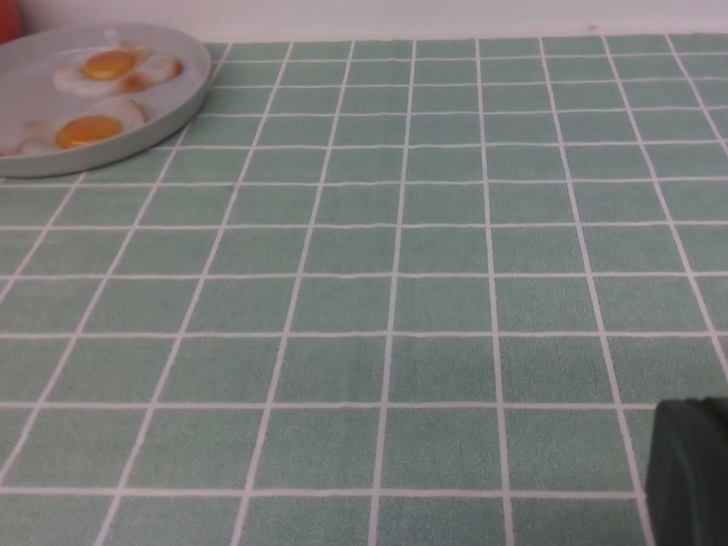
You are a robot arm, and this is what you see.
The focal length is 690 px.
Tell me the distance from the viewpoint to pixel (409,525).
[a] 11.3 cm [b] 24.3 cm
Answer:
[b]
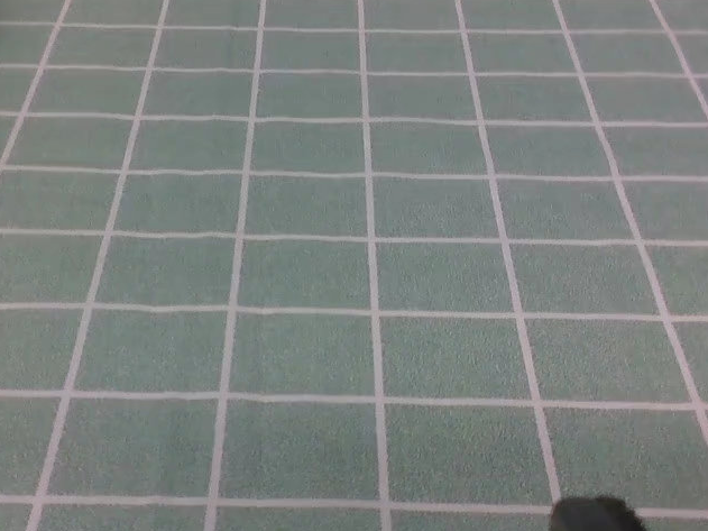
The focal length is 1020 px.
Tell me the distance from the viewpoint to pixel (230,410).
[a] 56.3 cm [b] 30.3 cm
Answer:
[b]
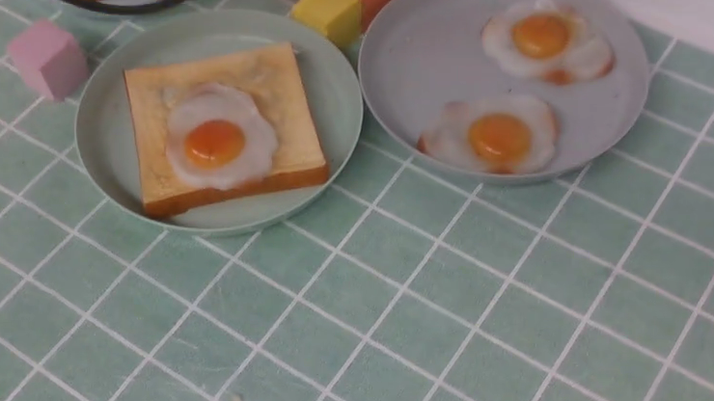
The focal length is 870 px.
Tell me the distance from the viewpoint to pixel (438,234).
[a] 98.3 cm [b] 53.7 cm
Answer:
[b]
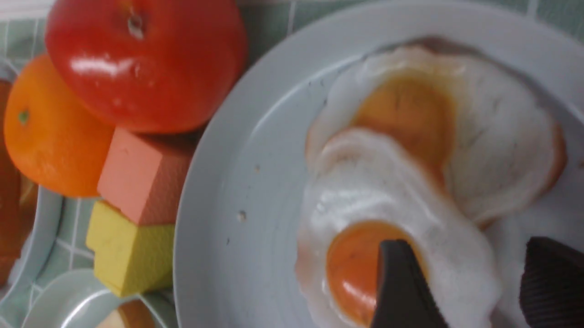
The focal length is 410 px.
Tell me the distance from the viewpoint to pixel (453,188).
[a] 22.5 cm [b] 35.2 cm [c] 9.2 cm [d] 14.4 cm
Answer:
[d]
